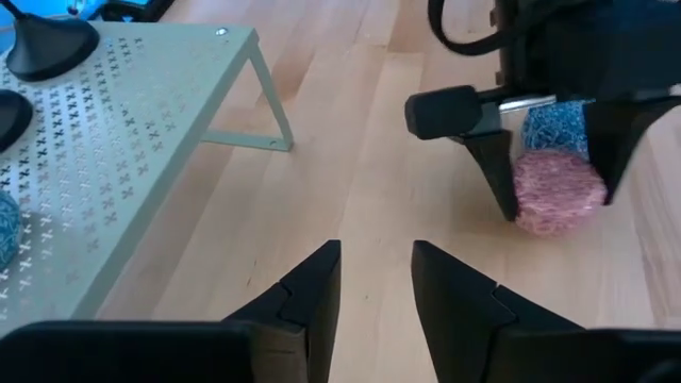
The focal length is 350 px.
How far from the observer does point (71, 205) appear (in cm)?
19.1

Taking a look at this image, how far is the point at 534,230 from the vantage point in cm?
26.2

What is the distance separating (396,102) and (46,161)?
31.1 centimetres

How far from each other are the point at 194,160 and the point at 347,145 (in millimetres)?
172

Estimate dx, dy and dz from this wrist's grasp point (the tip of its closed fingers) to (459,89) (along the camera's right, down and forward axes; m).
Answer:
(0.061, -0.084, 0.101)

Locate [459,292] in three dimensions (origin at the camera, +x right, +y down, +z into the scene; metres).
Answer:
(0.024, 0.020, 0.072)

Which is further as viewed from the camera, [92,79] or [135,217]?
[92,79]

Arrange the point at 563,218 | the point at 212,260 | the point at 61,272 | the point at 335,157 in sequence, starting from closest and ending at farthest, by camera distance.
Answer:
the point at 61,272, the point at 563,218, the point at 212,260, the point at 335,157

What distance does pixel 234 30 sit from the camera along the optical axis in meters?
0.260

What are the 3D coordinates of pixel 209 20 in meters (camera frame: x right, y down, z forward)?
(-0.211, -0.273, 0.536)

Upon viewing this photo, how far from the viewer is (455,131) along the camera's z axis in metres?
0.214

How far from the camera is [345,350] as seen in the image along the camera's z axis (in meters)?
0.260

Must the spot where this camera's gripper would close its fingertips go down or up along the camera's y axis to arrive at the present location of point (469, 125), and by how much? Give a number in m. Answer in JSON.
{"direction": "up", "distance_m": 0.063}

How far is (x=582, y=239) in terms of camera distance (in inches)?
10.94

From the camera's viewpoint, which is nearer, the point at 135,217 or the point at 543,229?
the point at 135,217

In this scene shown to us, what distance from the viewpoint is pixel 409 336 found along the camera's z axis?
0.258 meters

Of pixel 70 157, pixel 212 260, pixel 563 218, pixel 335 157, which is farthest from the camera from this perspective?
pixel 335 157

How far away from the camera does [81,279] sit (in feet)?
0.544

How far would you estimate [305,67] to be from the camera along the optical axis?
0.440 m

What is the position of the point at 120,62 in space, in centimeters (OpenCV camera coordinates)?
(-16.8, -10.0, 25.6)

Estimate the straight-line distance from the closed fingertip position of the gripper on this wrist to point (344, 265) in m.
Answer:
0.191

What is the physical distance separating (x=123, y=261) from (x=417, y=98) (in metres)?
0.188

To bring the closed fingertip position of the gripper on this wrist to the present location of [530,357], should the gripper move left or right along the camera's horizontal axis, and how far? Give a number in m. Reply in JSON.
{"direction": "right", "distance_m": 0.017}

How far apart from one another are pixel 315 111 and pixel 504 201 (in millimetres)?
232

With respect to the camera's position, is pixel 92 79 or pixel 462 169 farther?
pixel 462 169

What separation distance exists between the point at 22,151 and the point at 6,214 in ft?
0.241

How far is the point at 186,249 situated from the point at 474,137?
0.270m
